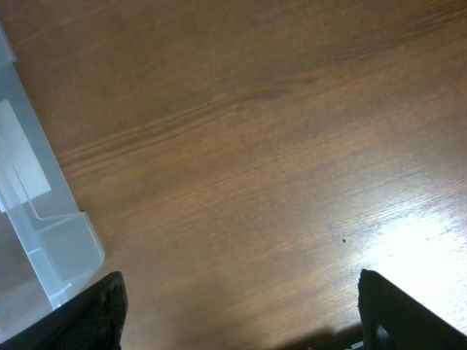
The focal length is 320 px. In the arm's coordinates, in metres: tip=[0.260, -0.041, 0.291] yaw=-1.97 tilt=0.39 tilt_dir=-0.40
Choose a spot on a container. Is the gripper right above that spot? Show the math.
Container: at (25, 280)
Going straight down, the gripper lands at: (236, 193)
Offset right in the image ≈ -0.270 m
Offset up in the image ≈ -0.115 m
Image right, in the arm's axes = (cos(yaw), sin(yaw)) = (cos(-1.97), sin(-1.97)) = (-0.389, -0.921)
Image up, in the arm's axes = (-sin(yaw), cos(yaw)) = (0.921, -0.389)
Move = offset right * image right + offset up * image up = -0.270 * (-0.389, -0.921) + (-0.115) * (0.921, -0.389) = (-0.001, 0.293) m
Goal = tip + move = (0.260, -0.041) + (-0.001, 0.293) = (0.259, 0.252) m
Distance to move = sqrt((-0.001)^2 + 0.293^2) = 0.293 m
Lined up (within 0.02 m)? 0.293 >= 0.02, so no
